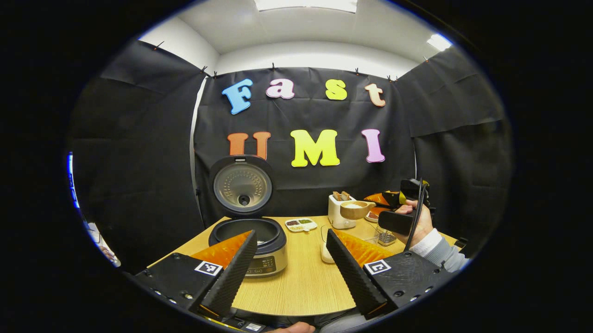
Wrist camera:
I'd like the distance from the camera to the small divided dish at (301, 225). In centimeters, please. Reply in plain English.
It's roughly 68.7 centimetres from the lens.
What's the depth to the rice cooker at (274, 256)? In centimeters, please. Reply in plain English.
28.3 centimetres from the camera.
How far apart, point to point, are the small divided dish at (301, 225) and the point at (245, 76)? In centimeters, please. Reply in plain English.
About 128.3 centimetres.
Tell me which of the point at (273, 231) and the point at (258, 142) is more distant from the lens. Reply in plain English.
It would be the point at (258, 142).
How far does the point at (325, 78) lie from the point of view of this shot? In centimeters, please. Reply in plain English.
Depth: 95.3 centimetres.
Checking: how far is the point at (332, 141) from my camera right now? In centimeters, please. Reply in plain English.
Roughly 96.0 centimetres from the viewpoint.
